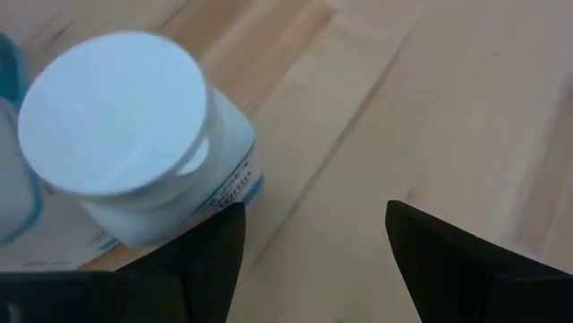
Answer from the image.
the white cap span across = 39 millimetres
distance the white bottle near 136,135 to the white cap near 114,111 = 8 millimetres
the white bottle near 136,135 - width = 35 millimetres
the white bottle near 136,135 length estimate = 54 millimetres
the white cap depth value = 61 millimetres
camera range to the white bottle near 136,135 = 59 millimetres
